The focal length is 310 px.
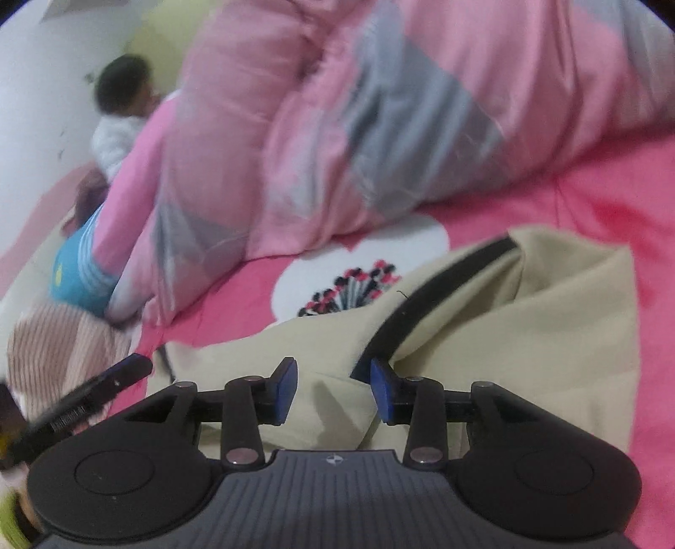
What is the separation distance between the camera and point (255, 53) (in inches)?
11.23

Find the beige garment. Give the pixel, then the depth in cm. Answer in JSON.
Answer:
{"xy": [485, 321], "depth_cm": 16.4}

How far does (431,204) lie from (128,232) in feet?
1.65

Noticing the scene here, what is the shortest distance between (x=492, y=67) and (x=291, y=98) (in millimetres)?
237

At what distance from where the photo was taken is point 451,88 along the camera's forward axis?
18.0cm

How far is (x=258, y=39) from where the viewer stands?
10.95 inches

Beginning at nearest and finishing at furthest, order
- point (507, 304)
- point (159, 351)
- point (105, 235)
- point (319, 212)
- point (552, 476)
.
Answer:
point (552, 476) → point (507, 304) → point (319, 212) → point (159, 351) → point (105, 235)

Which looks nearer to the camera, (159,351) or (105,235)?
(159,351)

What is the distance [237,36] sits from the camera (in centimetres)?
27.3

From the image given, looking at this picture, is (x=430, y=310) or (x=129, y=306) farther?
(x=129, y=306)

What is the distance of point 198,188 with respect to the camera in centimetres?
34.5

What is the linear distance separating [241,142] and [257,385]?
0.32 metres

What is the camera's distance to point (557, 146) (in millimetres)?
190

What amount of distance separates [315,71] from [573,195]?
0.30m

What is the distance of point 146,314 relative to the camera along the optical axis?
50.9cm

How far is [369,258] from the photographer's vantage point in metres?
0.29

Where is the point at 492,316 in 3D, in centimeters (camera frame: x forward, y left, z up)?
(16.3, -8.9, -1.5)

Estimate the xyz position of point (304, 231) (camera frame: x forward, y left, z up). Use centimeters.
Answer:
(31.9, 3.1, 6.0)
